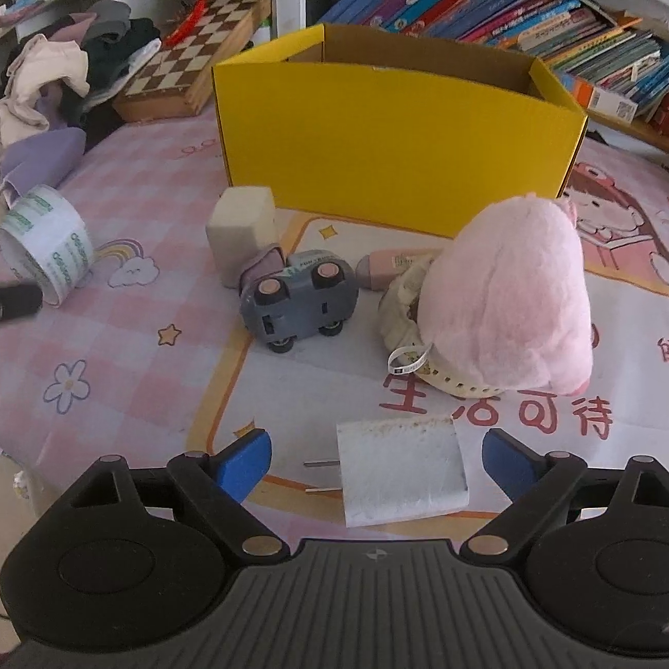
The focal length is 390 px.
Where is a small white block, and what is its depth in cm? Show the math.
Location: (402, 468)
Opposite edges: (341, 476), (462, 463)
Apparent size = sqrt((462 - 341)^2 + (476 - 463)^2) = 122 px
True size: about 4.9 cm
Depth = focal length * true size / apparent size = 390 * 4.9 / 122 = 15.7 cm
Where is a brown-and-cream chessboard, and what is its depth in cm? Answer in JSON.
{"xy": [174, 84], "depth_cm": 36.4}
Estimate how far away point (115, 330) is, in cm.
20.5
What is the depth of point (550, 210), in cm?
15.8
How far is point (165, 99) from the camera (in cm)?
36.9
